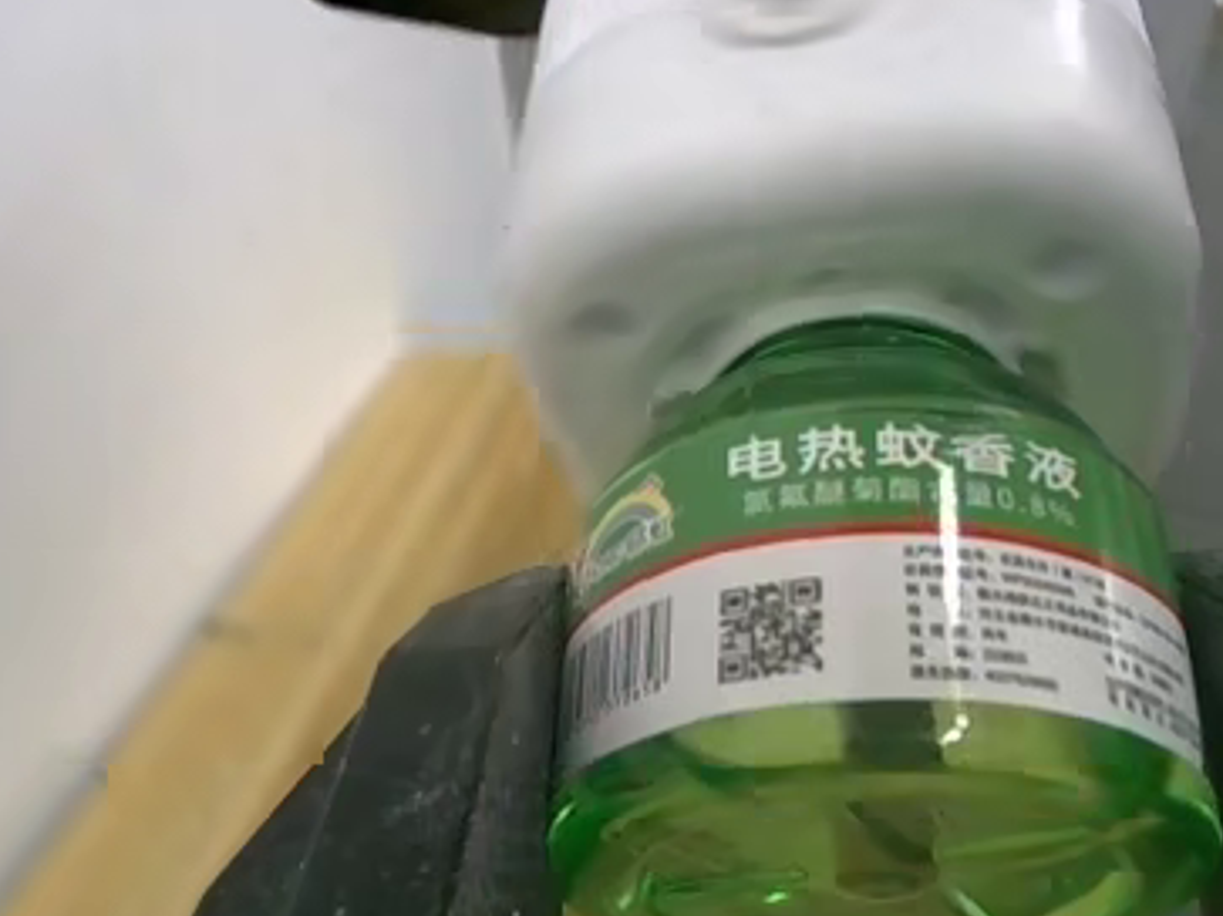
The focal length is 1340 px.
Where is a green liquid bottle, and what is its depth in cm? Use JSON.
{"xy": [877, 698], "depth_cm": 6.7}
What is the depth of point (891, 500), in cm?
7.2
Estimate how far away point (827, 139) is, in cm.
8.5
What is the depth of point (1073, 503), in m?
0.076
